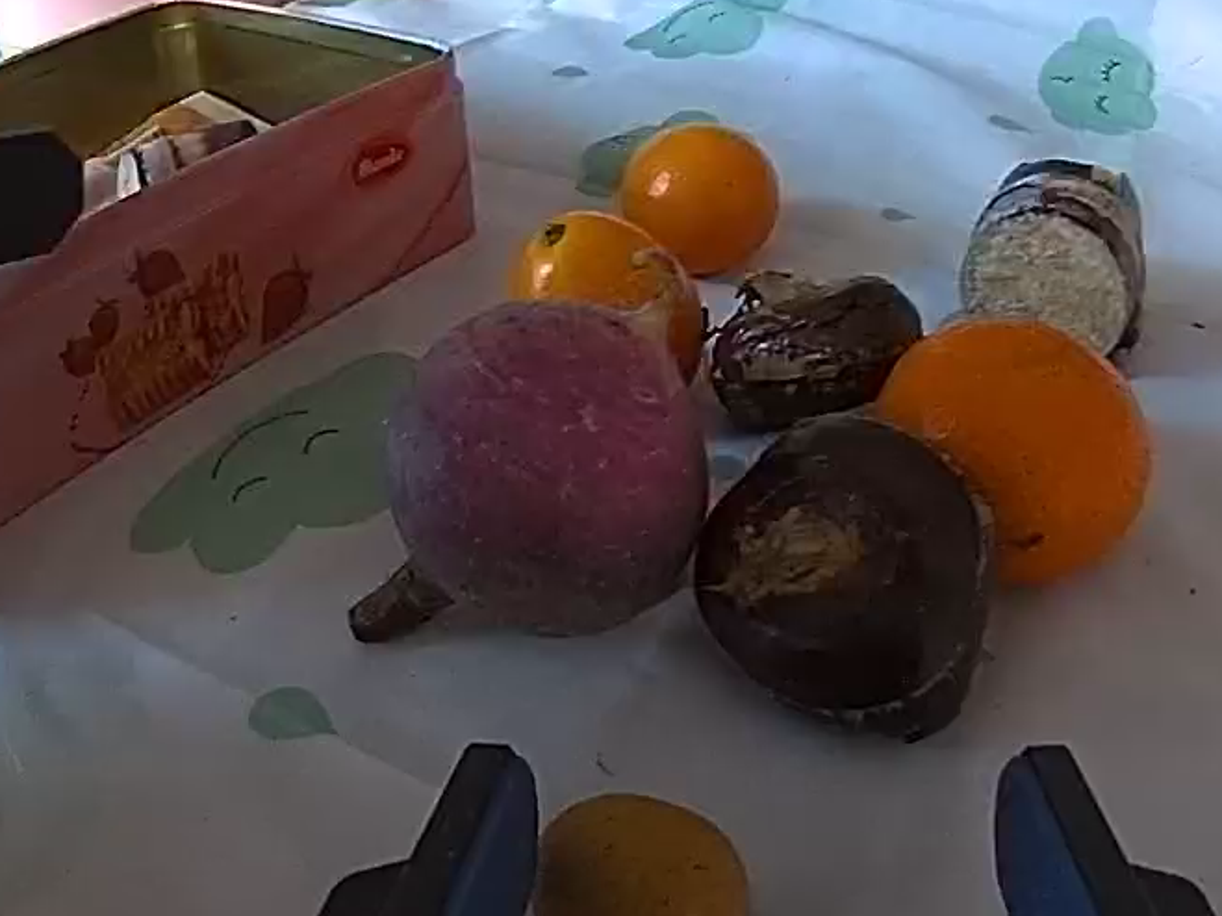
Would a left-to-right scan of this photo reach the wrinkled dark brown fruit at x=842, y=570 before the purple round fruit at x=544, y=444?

no

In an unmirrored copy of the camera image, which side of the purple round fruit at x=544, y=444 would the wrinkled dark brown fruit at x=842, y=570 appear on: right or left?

right

